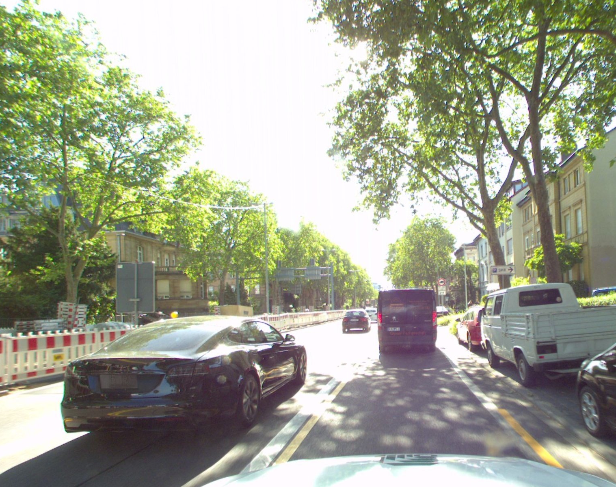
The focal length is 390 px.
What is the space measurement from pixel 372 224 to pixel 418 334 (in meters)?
10.5

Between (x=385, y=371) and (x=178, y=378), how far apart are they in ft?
18.3

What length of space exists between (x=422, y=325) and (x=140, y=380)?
952cm

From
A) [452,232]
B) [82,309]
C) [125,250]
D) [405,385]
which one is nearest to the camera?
[405,385]

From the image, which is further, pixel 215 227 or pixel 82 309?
pixel 215 227

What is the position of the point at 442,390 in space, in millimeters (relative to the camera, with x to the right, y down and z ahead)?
(2387, 2562, 6422)

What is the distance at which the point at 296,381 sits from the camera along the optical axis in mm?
7465

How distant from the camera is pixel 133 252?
2052 inches

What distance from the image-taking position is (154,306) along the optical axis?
45.8 ft

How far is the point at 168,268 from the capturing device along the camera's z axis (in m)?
54.1

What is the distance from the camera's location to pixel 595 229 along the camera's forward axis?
24608 millimetres

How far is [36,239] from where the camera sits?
36266 mm

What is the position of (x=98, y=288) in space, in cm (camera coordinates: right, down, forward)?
(-1624, 388, 3666)

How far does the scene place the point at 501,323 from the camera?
745cm

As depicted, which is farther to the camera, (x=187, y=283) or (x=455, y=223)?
(x=187, y=283)

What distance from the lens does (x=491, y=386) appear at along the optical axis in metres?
6.56

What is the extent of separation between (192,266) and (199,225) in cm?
1740

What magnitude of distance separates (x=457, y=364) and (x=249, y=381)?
618cm

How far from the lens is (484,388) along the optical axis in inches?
249

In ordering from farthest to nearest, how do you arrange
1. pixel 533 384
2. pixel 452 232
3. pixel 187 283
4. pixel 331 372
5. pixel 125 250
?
pixel 452 232 > pixel 187 283 > pixel 125 250 > pixel 331 372 > pixel 533 384

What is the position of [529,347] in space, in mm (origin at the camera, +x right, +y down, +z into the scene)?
(3724, 1686, 5852)

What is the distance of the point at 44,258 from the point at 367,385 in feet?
113

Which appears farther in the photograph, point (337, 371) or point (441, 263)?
point (441, 263)
